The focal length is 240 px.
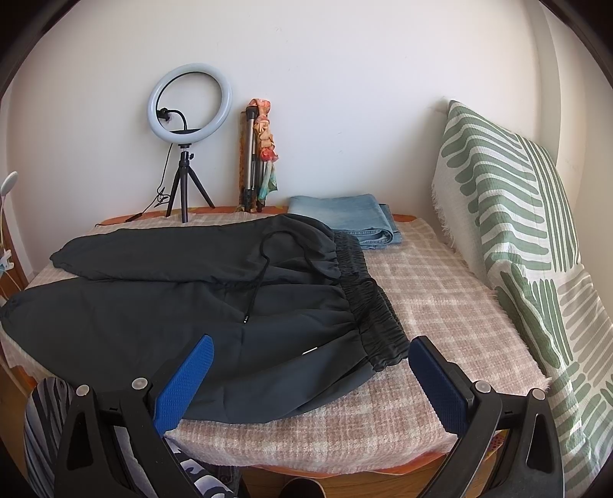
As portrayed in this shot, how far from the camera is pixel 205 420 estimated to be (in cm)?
17.9

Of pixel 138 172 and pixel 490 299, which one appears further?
pixel 138 172

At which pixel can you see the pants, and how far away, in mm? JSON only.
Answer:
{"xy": [184, 306], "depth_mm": 301}

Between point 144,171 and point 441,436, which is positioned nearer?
point 441,436

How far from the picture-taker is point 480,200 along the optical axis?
1.459 ft

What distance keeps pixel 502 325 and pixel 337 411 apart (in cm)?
32.5

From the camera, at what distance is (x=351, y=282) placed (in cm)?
34.7

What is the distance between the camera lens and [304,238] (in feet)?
1.41

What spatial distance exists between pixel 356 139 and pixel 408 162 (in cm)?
18.0

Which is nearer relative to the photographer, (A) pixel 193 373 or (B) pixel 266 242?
(A) pixel 193 373

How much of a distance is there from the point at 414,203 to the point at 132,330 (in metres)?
0.81

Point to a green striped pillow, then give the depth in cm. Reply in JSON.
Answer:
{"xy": [509, 229], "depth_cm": 38.2}

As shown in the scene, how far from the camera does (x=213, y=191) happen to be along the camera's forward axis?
0.67 m

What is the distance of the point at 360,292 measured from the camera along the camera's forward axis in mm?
324

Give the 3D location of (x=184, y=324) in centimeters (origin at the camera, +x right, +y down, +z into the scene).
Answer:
(-16.3, 7.7, 27.0)

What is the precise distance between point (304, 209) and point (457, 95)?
0.64 meters

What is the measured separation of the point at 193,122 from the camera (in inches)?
21.13

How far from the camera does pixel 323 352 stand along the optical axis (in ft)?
0.80

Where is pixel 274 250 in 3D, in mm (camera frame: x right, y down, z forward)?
(-63, -26, 417)
